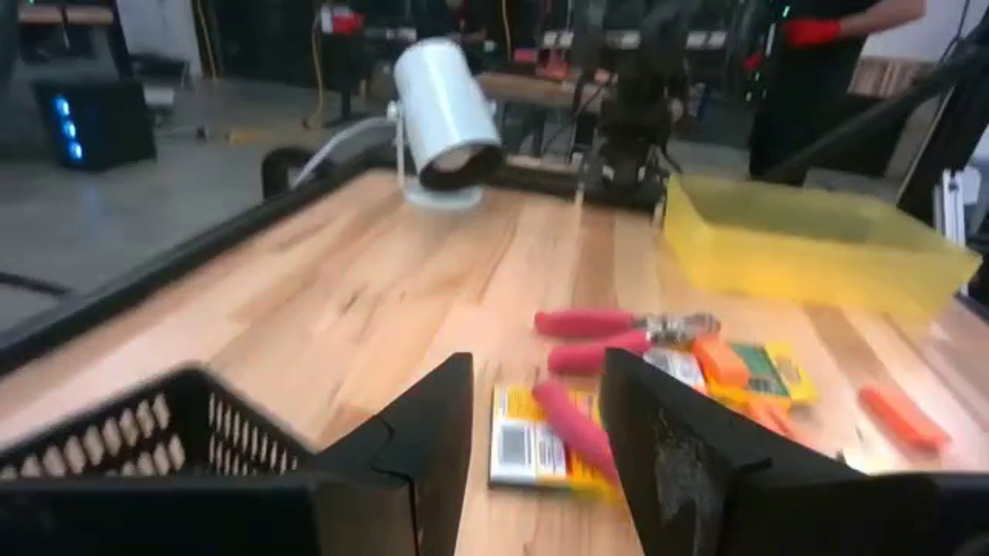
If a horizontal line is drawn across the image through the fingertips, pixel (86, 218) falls above it.
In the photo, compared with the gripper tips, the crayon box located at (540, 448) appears lower.
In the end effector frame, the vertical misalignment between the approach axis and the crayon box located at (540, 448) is 12.9 cm down.
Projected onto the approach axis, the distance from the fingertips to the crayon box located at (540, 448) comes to 13.8 cm.
